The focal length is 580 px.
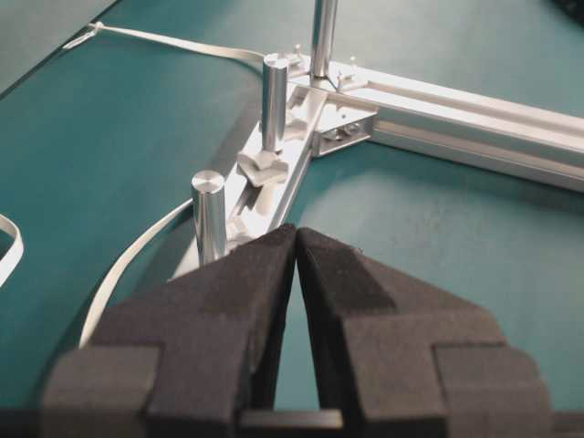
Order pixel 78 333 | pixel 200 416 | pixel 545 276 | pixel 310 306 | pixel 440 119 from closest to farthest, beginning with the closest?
1. pixel 200 416
2. pixel 310 306
3. pixel 78 333
4. pixel 545 276
5. pixel 440 119

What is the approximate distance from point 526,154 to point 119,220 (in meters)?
0.22

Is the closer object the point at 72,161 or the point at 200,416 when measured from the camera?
the point at 200,416

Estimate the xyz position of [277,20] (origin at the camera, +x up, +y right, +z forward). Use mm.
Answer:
(143, -3, 427)

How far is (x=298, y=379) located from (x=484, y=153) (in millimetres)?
169

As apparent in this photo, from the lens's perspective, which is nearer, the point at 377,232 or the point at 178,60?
the point at 377,232

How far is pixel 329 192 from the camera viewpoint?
31.5 cm

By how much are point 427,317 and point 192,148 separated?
255 mm

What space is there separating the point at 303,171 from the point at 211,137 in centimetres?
6.2

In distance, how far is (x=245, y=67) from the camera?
0.39 meters

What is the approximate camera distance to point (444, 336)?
0.09 meters

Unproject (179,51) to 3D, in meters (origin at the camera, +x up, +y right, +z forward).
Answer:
(0.111, -0.069, 0.392)

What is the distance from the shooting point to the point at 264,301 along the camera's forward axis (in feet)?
0.33

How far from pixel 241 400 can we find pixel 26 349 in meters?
0.19

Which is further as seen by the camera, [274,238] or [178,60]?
[178,60]

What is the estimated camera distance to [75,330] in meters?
0.25

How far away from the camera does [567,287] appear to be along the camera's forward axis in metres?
0.28

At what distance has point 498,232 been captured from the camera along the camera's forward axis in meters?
0.30

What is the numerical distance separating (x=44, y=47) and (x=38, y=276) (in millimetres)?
183

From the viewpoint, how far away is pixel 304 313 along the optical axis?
26.4 centimetres

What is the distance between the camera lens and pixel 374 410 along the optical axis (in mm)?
85

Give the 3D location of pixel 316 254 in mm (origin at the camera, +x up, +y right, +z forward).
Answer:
(-9, 8, 130)

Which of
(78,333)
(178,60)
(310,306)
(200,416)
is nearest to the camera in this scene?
(200,416)
